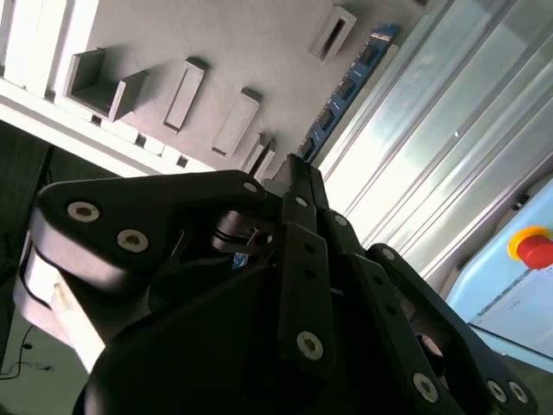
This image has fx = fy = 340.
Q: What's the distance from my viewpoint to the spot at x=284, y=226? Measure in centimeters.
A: about 10.2 cm
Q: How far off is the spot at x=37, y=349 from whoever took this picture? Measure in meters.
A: about 1.499 m
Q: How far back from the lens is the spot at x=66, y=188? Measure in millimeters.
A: about 78 mm
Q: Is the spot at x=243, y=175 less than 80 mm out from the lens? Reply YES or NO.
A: NO
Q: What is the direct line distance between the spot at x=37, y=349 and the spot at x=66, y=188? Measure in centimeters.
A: about 185.7 cm
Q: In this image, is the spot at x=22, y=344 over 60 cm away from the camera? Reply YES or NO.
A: YES
